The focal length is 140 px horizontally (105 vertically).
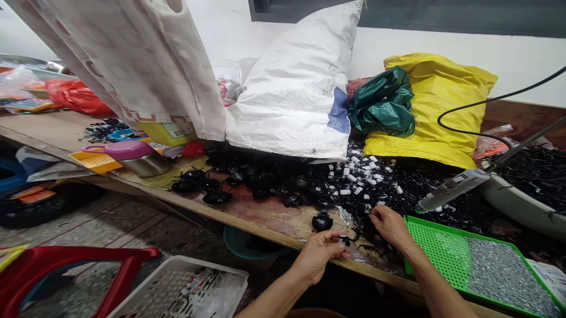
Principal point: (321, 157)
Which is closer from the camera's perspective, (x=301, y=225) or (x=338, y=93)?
(x=301, y=225)

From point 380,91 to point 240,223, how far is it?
64.1 centimetres

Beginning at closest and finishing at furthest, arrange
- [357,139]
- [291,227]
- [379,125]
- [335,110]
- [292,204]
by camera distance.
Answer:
[291,227] < [292,204] < [335,110] < [379,125] < [357,139]

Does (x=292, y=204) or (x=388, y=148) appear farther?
(x=388, y=148)

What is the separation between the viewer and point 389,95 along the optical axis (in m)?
0.505

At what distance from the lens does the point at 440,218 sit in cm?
38.7

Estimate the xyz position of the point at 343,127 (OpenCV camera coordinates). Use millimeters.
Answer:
(72, -132, 471)

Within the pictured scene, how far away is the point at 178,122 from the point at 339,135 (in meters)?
0.444

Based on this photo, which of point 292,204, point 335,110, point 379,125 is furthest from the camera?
point 379,125

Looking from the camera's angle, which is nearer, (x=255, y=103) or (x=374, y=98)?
(x=255, y=103)

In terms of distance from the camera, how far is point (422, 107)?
1.681 feet

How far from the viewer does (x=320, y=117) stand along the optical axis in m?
0.433

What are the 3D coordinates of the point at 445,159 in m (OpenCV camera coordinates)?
(0.364, 0.008, 0.415)

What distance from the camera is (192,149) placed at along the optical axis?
48.8 centimetres

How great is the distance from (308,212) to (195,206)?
11.23 inches

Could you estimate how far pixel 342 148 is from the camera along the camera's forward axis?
1.375ft

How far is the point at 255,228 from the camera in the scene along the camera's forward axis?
324mm

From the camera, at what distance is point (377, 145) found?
525mm

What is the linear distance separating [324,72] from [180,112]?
18.03 inches

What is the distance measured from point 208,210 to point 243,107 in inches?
14.91

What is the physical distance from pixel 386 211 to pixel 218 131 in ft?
1.660

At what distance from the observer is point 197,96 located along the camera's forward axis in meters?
0.330

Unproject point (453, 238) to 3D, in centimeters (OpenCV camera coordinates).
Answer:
(32.5, 26.4, 34.6)
